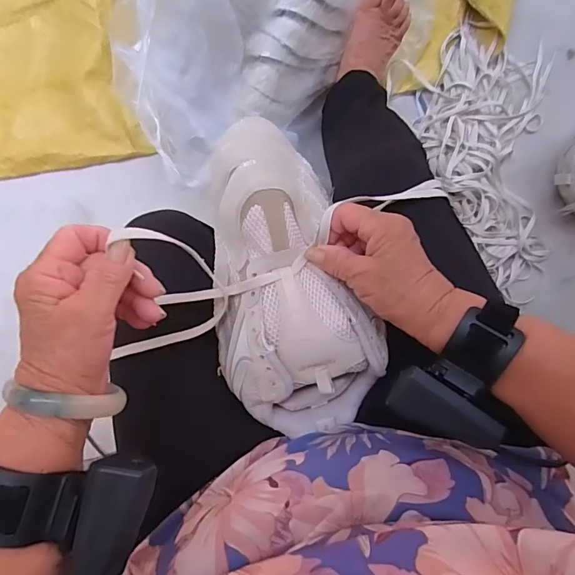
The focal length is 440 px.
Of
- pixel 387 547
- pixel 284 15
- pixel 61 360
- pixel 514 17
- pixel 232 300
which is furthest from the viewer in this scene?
pixel 514 17

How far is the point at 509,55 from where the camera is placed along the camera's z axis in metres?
0.76

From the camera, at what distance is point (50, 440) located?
236mm

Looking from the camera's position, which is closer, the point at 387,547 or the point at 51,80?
the point at 387,547

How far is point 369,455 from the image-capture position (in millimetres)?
296

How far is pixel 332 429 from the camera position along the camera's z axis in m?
0.35

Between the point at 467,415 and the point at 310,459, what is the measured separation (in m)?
0.11

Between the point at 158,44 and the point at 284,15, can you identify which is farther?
the point at 284,15

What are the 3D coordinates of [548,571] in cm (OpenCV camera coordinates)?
(11.1, 12.1, 18.5)

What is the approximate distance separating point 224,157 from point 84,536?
0.29 meters

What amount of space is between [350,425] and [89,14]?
826 millimetres

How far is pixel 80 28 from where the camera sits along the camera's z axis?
773 millimetres

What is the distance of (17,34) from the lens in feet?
2.65

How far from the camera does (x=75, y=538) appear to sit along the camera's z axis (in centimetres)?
23.6

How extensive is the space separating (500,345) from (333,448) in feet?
0.45

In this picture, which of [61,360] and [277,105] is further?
[277,105]

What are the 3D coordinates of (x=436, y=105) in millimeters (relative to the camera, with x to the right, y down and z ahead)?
(258, -314, 754)

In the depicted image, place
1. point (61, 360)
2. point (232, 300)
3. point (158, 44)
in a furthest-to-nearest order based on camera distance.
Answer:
point (158, 44), point (232, 300), point (61, 360)

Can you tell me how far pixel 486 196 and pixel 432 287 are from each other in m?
0.49

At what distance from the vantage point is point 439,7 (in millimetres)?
750

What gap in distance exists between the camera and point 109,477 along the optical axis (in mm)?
237

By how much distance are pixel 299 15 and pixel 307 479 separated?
23.63 inches

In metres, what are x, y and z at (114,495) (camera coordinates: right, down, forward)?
(-0.094, 0.113, 0.238)
